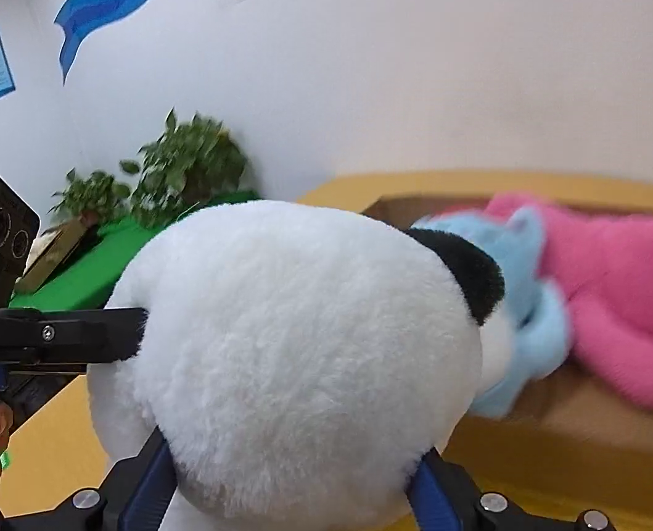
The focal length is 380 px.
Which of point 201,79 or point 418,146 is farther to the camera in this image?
point 201,79

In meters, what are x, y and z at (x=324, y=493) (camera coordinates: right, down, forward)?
(0.000, 0.060, 0.088)

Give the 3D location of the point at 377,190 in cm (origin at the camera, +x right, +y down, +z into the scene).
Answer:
(12.5, -18.5, 91.5)

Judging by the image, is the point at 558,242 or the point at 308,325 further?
the point at 558,242

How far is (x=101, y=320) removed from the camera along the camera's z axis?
0.103 meters

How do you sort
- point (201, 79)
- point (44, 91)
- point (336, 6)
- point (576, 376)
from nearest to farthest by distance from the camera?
point (576, 376)
point (336, 6)
point (201, 79)
point (44, 91)

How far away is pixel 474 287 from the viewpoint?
12.3 cm

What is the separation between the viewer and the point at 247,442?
8.5cm

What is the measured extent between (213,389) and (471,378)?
8.1 centimetres

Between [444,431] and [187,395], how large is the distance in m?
0.077

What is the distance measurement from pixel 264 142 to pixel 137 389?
48.35 inches

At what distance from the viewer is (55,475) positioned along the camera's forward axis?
1.042ft

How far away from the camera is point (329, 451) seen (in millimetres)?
88

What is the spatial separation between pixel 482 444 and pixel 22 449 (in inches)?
23.00

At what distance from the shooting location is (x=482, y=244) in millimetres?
276

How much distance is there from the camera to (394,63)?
86.4 centimetres

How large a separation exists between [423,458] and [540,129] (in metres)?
0.901

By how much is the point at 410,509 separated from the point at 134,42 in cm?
177.2

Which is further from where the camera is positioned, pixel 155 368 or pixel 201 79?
pixel 201 79

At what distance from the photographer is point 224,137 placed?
1249 mm

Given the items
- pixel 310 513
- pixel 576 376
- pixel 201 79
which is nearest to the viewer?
pixel 310 513

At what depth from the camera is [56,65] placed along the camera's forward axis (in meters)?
1.658

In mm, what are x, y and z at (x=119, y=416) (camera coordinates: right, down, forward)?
(-67, 48, 103)
